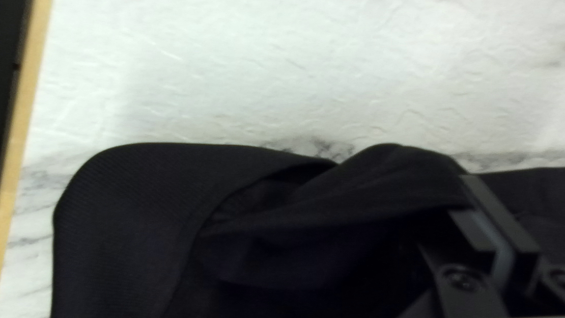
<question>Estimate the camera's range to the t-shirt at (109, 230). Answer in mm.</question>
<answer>roughly 169mm</answer>
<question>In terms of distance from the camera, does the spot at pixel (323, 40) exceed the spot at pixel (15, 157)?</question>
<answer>yes</answer>
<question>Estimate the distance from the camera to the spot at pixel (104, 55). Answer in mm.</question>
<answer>roughly 173mm</answer>
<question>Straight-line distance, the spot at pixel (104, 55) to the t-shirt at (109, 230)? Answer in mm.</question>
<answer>roughly 57mm</answer>
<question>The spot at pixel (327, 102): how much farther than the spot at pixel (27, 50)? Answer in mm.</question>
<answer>roughly 53mm</answer>
